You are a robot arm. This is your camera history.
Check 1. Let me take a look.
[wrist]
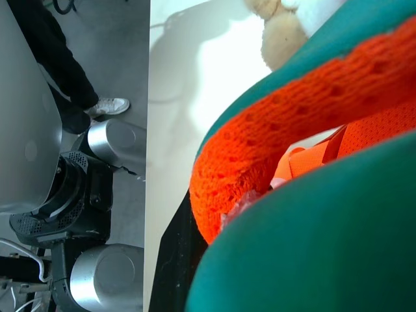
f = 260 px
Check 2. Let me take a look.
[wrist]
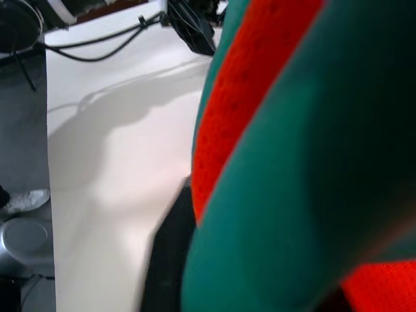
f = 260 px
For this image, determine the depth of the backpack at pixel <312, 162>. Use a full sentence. Measured from the camera, the backpack at pixel <312, 162> is 5 cm away.
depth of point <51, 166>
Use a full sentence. Along the camera's viewing axis, point <51, 166> is 32 cm out.
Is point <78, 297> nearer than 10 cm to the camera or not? no
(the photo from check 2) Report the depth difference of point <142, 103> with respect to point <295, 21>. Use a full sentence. Taking point <295, 21> as the reference, point <142, 103> is farther away by 32 cm.
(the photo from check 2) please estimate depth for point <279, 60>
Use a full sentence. The camera depth at point <279, 60> is 5 cm.
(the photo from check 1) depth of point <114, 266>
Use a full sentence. From where the picture was taken, point <114, 266> is about 33 cm away.
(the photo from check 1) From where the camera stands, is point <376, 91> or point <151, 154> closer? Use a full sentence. Of point <151, 154> and point <376, 91>, the one nearer the lens is point <376, 91>.
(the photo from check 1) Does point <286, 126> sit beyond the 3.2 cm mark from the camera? yes
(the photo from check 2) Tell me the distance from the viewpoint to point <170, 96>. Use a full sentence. The z-distance from the camera to point <170, 96> is 37 cm.
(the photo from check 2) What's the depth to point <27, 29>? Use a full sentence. Relative to the camera, point <27, 29> sits at a depth of 29 cm.
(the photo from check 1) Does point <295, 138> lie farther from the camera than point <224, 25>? no
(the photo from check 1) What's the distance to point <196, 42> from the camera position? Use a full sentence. From the lens, point <196, 42> is about 36 cm away.
